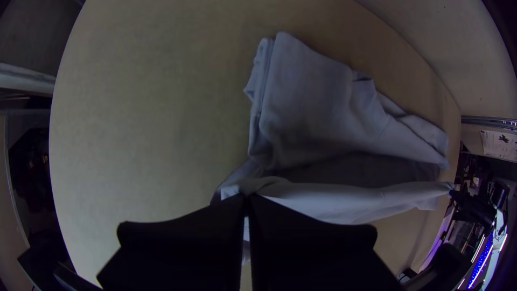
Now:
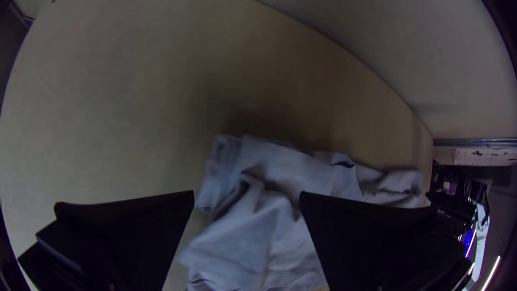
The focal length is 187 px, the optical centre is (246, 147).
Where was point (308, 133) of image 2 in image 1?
[332, 55]
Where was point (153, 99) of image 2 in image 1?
[215, 20]
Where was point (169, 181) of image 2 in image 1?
[226, 71]
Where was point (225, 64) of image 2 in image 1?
[266, 3]
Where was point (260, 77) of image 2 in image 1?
[292, 12]
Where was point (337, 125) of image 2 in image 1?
[357, 56]
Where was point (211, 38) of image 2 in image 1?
out of view
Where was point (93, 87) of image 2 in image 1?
[168, 13]
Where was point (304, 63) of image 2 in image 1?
[325, 8]
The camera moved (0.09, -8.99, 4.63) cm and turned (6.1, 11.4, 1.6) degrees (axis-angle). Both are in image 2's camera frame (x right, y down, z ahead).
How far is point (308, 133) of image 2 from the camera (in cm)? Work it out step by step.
Same point in image 1: (332, 55)
Lens distortion: too large to triangulate
Estimated depth ≈ 19.8 cm
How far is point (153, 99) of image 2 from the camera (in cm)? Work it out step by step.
Same point in image 1: (215, 20)
Lens distortion: too large to triangulate
Estimated depth ≈ 13.7 cm
